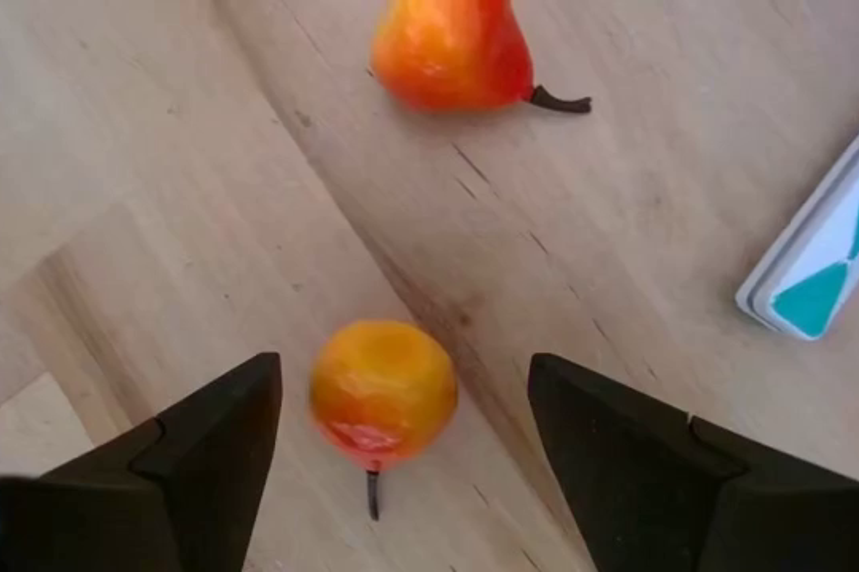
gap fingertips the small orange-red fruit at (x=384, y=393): 10 millimetres.
